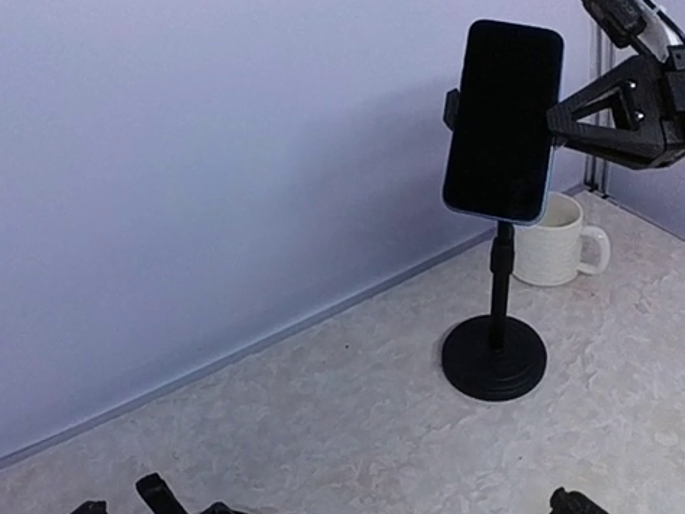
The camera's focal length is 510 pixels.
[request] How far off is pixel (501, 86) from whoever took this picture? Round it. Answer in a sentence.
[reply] Seen from the camera, pixel (501, 86) lies at a depth of 33 cm.
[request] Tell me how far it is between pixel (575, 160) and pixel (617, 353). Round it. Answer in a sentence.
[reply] From pixel (575, 160) to pixel (617, 353) it is 41 cm.
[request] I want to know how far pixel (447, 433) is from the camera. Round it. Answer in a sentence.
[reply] From the look of it, pixel (447, 433) is 46 cm from the camera.
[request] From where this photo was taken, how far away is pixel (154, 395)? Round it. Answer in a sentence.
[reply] In this image, the depth of pixel (154, 395) is roughly 57 cm.
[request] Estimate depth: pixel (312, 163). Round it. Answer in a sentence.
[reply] The distance from the camera to pixel (312, 163) is 56 cm.
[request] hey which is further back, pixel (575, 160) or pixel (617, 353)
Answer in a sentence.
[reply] Out of pixel (575, 160) and pixel (617, 353), the one further from the camera is pixel (575, 160).
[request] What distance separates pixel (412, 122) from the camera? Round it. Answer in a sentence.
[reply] The distance between the camera and pixel (412, 122) comes out to 60 cm.
